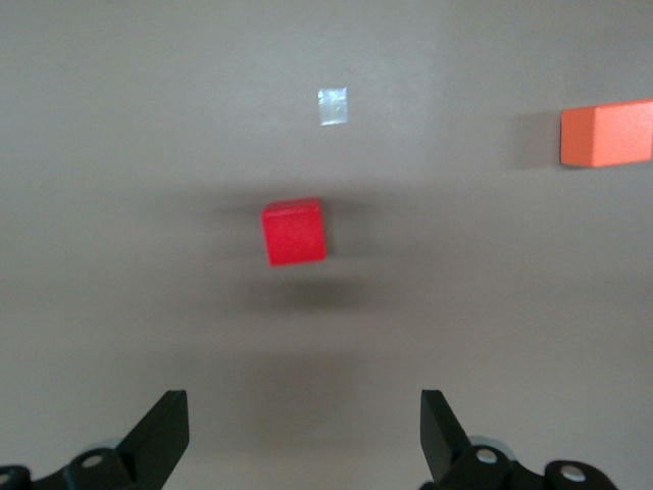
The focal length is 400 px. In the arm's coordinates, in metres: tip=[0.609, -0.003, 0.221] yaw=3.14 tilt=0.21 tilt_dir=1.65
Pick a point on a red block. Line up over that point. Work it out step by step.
Red block: at (293, 234)
Going straight down, the gripper lands at: (313, 260)
Offset right in the picture ≈ -0.016 m
Offset up in the picture ≈ 0.023 m
Picture right, in the arm's axes = (cos(yaw), sin(yaw)) = (cos(3.14), sin(3.14)) = (-1.000, 0.002)
Picture up, in the arm's axes = (-sin(yaw), cos(yaw)) = (-0.002, -1.000)
Move = offset right · picture right + offset up · picture up = -0.016 · (-1.000, 0.002) + 0.023 · (-0.002, -1.000) = (0.016, -0.023) m
Target = tip + move = (0.609, -0.003) + (0.016, -0.023) = (0.625, -0.026) m
Distance to move = √(0.016² + (-0.023)²) = 0.028 m
Lined up before moving (within 0.02 m)? 0.028 ≥ 0.02, so no
